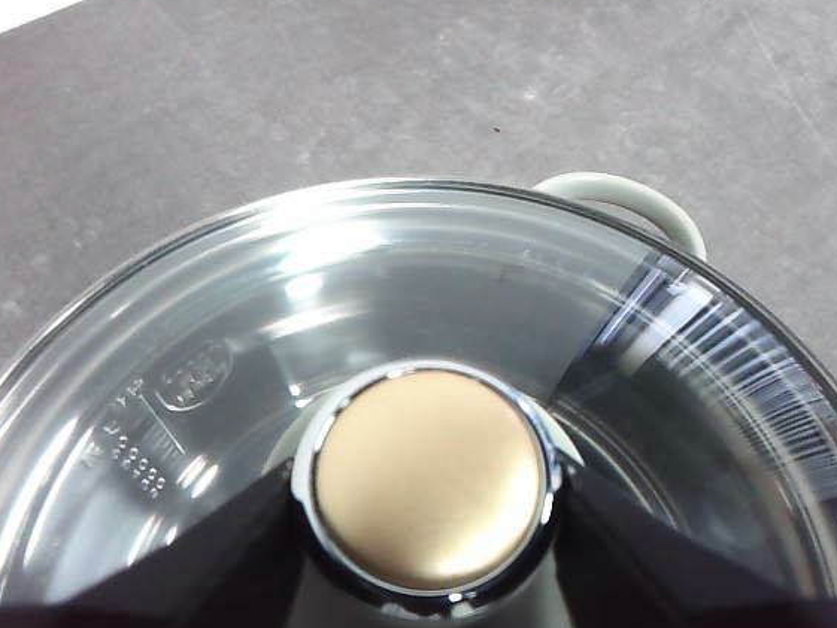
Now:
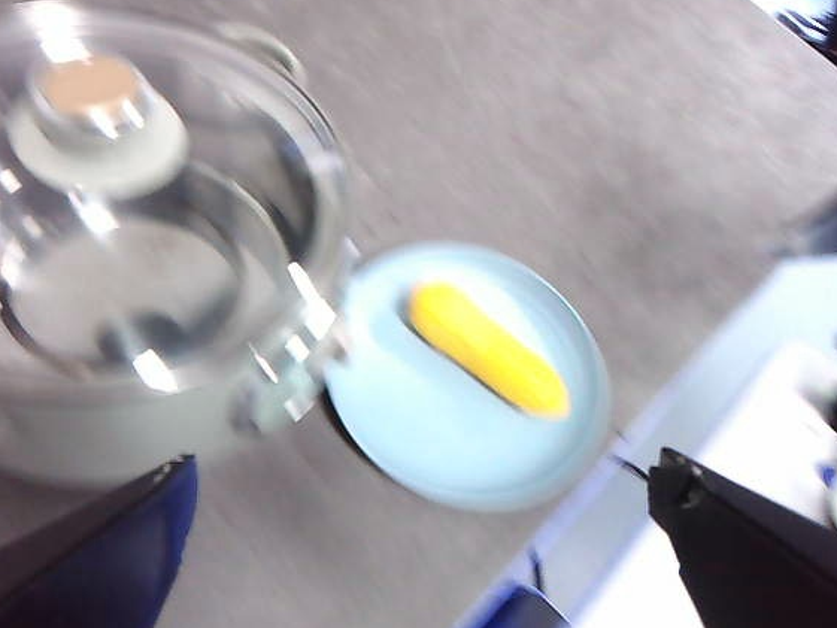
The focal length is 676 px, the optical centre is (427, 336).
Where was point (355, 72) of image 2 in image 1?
[686, 183]
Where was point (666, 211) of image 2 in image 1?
out of view
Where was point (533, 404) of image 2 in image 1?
out of view
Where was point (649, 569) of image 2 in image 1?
out of view
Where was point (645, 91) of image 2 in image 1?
out of view
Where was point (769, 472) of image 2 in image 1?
out of view
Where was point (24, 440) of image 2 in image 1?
out of view
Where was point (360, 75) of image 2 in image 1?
[693, 187]
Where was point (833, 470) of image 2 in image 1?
out of view
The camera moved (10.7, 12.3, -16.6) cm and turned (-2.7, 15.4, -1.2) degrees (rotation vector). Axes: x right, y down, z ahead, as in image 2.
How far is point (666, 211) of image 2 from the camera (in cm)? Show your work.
Same point in image 1: out of view, so can't triangulate
Estimated depth ≈ 60.8 cm
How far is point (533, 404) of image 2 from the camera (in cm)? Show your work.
Same point in image 1: out of view, so can't triangulate
Estimated depth ≈ 45.5 cm
